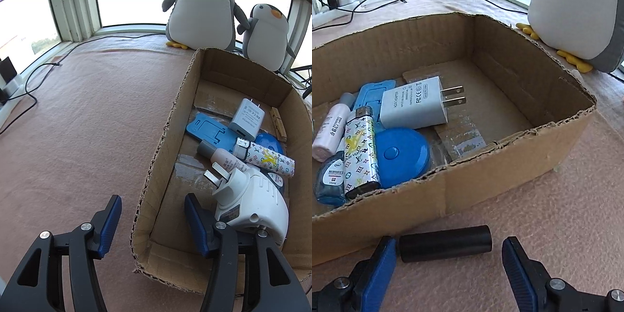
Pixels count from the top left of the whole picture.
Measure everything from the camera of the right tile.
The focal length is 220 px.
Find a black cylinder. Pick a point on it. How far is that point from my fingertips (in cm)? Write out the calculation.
Where the fingertips would meet: pixel (450, 244), depth ≈ 12.9 cm
Black cylinder: pixel (444, 243), depth ≈ 11.8 cm
Forward = object depth - fingertip depth = 11.8 - 12.9 = -1.1 cm
Right of the fingertips ≈ -0.3 cm
Down from the fingertips ≈ -0.4 cm
Straight-line distance = √(forward² + right² + down²) = √((-1.1)² + (-0.3)² + (-0.4)²) = 1.2 cm
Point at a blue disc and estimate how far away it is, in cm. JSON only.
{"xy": [400, 156], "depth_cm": 13.8}
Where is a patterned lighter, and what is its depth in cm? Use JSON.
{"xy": [360, 152], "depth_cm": 12.6}
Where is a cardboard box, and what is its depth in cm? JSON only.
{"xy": [483, 182], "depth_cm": 10.6}
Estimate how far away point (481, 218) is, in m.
0.139
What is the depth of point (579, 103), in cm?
11.2
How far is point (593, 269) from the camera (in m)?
0.119
